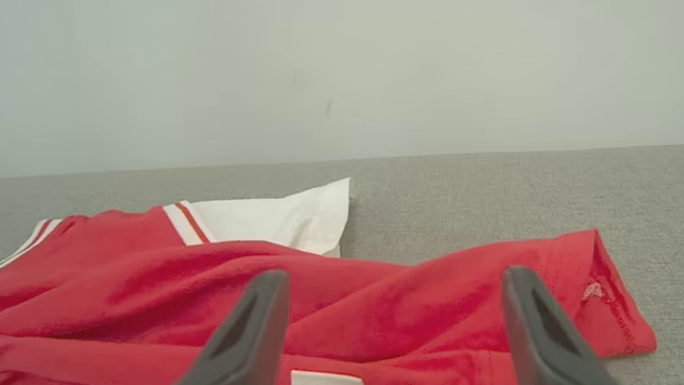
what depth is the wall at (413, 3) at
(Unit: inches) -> Somewhere near 23 inches.
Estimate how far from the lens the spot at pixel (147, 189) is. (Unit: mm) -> 462 millimetres.
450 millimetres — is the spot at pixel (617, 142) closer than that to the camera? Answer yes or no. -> no
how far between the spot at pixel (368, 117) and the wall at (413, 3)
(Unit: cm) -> Around 13 centimetres, point to point.
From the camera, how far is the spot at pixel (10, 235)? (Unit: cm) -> Around 41 centimetres.
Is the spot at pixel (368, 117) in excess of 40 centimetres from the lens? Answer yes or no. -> yes
